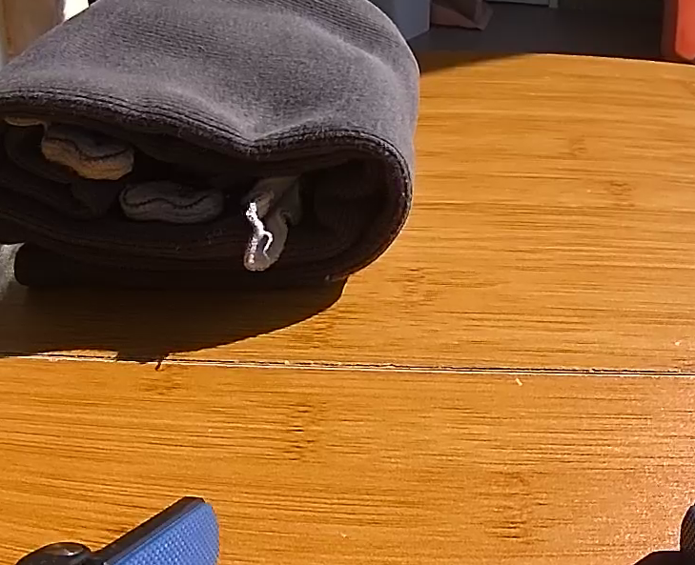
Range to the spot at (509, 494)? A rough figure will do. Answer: ~160mm
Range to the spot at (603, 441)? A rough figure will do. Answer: ~169mm
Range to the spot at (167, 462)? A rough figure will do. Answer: ~179mm
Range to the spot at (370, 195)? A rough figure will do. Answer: ~218mm
